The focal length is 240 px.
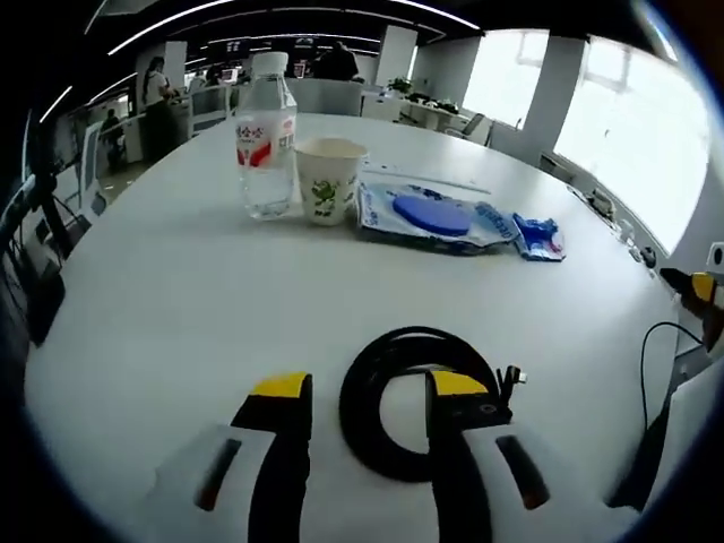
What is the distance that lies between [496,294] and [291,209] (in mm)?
242

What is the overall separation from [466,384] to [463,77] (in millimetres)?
5102

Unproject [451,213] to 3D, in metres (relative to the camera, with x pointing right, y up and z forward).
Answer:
(0.110, 0.074, 0.298)

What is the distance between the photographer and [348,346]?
0.156 meters

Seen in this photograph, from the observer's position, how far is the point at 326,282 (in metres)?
0.194

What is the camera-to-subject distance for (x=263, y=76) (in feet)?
0.466

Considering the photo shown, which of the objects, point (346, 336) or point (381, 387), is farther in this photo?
point (346, 336)

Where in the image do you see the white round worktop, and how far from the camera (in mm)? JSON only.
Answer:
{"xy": [170, 306], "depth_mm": 143}

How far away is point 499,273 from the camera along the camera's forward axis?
245mm

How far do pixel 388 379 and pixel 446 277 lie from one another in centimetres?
12.2

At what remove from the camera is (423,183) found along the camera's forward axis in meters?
0.385

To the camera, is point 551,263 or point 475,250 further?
point 551,263

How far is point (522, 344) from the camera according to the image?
0.586 ft

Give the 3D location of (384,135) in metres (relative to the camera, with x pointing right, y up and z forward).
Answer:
(0.043, 0.384, 0.611)

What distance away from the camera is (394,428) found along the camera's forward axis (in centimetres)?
11.9

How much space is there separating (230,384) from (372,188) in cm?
26.6

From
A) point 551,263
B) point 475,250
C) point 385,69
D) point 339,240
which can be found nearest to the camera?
point 339,240

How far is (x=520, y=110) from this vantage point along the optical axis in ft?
7.313
